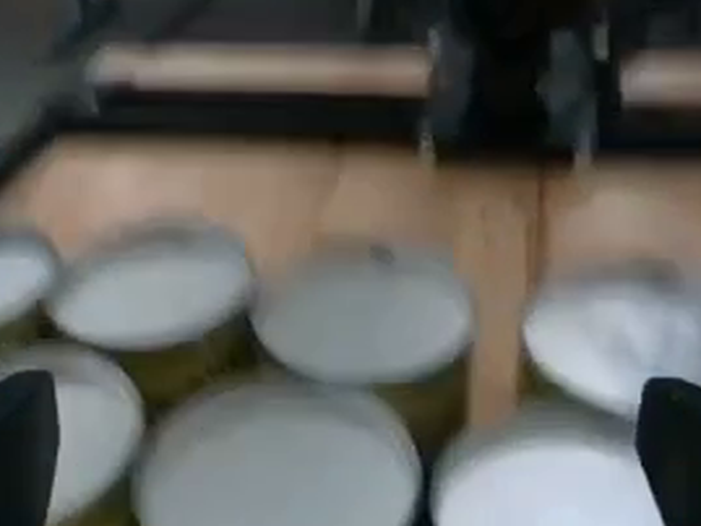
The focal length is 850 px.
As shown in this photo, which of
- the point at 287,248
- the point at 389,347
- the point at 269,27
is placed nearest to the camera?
the point at 389,347

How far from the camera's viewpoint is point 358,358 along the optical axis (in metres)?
0.236

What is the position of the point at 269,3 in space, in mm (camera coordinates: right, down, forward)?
(-328, -1035, 3371)

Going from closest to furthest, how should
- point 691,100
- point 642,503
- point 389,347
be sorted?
1. point 642,503
2. point 389,347
3. point 691,100

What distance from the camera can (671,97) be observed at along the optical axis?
656mm

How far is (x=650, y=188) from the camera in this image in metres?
0.571

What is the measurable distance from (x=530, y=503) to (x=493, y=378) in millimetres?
234

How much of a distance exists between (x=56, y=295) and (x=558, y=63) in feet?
1.459

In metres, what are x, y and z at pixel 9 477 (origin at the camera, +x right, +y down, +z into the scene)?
(-0.036, 0.023, 0.086)

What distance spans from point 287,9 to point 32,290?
320.1 centimetres

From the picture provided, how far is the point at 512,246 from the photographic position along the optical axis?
52.1 cm

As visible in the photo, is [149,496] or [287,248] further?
[287,248]

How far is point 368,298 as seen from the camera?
259 millimetres

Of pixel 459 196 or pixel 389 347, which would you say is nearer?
pixel 389 347

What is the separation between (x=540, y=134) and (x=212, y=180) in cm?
23.4

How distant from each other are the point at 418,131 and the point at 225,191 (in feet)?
0.498

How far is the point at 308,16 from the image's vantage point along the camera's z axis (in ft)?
10.497

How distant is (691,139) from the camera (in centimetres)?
59.4

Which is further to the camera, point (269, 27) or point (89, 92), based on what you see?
point (269, 27)

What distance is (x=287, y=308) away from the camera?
0.837ft

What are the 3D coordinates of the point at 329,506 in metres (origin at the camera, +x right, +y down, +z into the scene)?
(-0.005, 0.056, 0.193)

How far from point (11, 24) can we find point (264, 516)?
371.8cm

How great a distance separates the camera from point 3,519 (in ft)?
0.280
